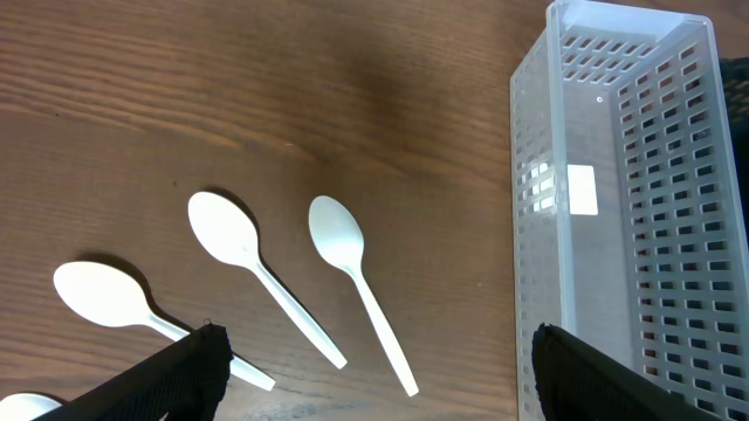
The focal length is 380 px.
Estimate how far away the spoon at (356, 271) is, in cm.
29.8
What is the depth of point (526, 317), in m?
0.289
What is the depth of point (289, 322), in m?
0.289
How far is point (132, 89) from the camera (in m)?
0.307
